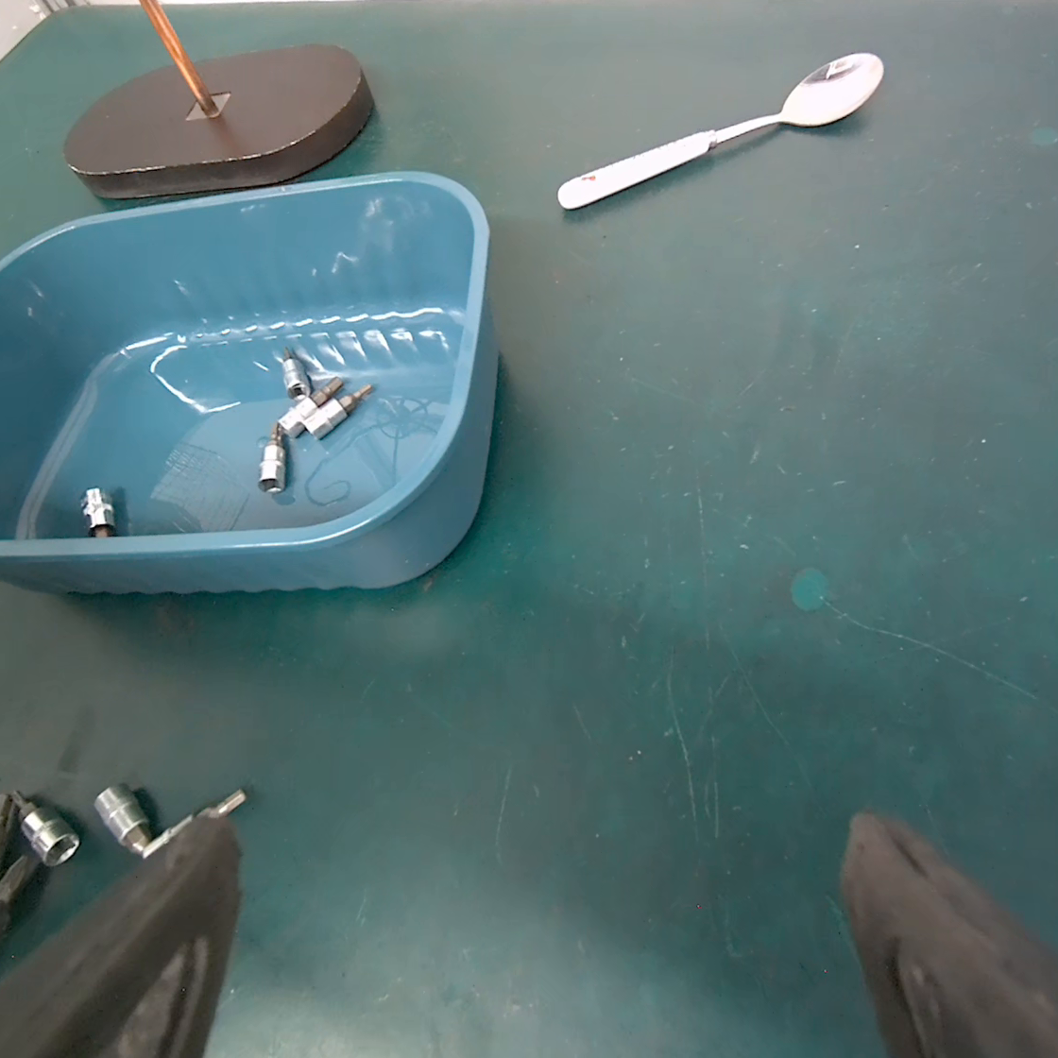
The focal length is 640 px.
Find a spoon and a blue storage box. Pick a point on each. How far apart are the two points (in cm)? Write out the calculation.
Spoon: at (835, 91), depth ≈ 35.4 cm
Blue storage box: at (98, 370), depth ≈ 34.0 cm
Gap across the image ≈ 42.8 cm
Depth gap = 35.4 - 34.0 = 1.4 cm
Straight-line distance = sqrt(gap across the image^2 + depth gap^2) = sqrt(42.8^2 + 1.4^2) = 42.8 cm
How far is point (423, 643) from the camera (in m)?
0.245
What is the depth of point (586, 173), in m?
0.354
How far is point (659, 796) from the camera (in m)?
0.206
